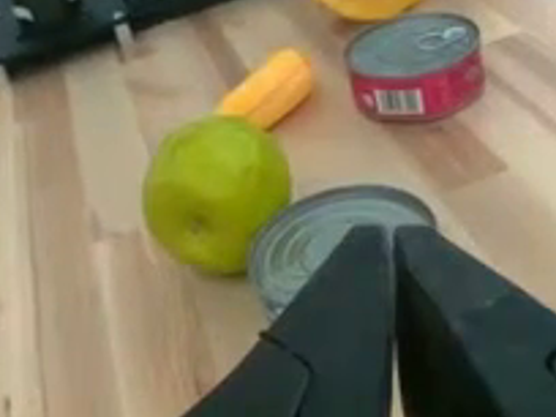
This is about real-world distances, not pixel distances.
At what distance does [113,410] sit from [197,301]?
0.228 ft

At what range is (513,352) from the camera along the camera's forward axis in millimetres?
73

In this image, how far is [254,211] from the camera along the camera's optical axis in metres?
0.421

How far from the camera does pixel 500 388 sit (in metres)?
0.067

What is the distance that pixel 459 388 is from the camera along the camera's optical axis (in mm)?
76

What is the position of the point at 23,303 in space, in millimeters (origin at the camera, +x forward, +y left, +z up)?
(474, 132, -48)

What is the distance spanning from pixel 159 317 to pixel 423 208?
13.8 centimetres

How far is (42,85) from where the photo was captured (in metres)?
0.706

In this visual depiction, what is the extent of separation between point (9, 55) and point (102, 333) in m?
0.372

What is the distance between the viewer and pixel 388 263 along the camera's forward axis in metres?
0.094

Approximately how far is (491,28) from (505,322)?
0.552 meters

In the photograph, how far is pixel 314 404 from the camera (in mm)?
64

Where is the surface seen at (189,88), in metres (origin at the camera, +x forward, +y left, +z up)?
(0.636, 0.063, 0.087)

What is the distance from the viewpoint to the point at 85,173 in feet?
1.872

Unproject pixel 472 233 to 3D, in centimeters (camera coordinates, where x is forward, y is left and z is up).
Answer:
(43.0, -9.5, -1.1)

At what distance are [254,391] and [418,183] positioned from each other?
0.413 m

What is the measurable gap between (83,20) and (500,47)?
1.176ft

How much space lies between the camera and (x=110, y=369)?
1.365 feet
